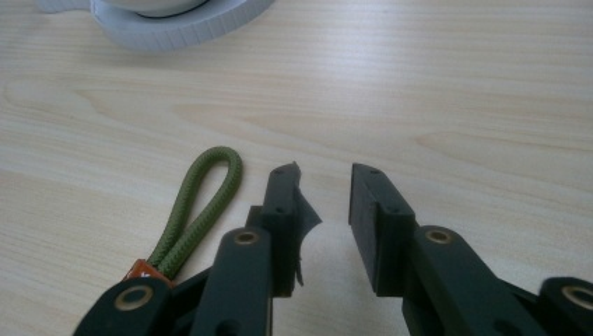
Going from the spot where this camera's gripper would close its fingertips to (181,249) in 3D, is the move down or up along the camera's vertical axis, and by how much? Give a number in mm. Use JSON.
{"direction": "down", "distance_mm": 27}

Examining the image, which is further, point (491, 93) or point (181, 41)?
point (181, 41)

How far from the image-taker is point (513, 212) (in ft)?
0.402

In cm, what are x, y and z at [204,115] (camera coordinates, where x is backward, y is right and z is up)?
(-18.3, -5.5, 3.2)

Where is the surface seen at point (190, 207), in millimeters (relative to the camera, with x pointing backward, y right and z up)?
(-148, -51, -19)

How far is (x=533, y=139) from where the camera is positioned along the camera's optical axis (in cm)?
14.0

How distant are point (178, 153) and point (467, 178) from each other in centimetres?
14.7

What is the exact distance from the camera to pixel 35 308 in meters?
0.134

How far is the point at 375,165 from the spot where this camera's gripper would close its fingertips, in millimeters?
44

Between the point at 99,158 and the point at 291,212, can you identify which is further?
the point at 99,158

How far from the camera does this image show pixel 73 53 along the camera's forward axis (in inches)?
9.73

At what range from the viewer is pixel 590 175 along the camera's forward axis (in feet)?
0.411

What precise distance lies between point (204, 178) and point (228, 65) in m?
0.090

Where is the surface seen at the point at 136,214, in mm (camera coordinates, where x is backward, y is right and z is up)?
(-153, -80, -23)

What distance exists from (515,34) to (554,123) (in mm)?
69

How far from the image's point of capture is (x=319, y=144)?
15.7 cm

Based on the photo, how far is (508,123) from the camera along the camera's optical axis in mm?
146

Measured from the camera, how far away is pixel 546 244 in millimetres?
114

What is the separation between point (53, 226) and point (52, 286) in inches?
1.33

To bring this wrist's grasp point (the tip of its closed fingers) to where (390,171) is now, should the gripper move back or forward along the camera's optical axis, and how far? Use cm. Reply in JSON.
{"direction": "forward", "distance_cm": 2.9}

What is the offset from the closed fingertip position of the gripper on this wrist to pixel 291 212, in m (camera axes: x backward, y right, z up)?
(0.036, -0.010, -0.003)

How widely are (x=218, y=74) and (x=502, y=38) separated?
0.577ft

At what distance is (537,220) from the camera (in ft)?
0.391

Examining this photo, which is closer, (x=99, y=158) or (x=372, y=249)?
(x=372, y=249)

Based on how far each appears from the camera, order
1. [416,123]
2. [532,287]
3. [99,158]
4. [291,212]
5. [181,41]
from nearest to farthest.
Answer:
[291,212] < [532,287] < [416,123] < [99,158] < [181,41]

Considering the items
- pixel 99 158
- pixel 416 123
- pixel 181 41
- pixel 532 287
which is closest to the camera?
pixel 532 287

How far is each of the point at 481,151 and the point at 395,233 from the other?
94mm
